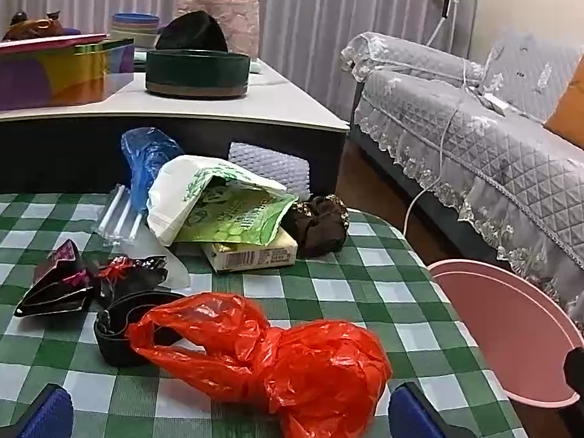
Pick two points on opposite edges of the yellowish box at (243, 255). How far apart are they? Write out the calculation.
Real size ≈ 7.9 cm
Edge pixels: (208, 262), (296, 246)
Size in pixels = √((296 − 208)² + (262 − 246)²) = 89 px
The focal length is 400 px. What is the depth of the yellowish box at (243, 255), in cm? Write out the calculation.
Depth = focal length × real size / size in pixels = 400 × 7.9 / 89 = 35.5 cm
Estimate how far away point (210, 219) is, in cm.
35.8
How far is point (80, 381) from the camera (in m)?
0.234
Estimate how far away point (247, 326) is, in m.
0.219
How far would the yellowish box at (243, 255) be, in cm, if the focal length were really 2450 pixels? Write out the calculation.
Depth = focal length × real size / size in pixels = 2450 × 7.9 / 89 = 217.5 cm
